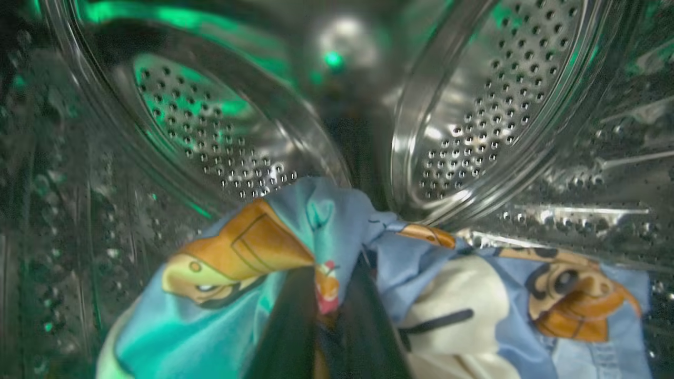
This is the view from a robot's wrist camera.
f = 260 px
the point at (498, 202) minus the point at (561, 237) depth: 6 cm
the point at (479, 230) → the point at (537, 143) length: 12 cm
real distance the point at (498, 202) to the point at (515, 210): 2 cm
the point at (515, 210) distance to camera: 30 cm
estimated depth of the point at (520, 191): 29 cm
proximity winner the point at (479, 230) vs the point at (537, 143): The point at (537, 143)
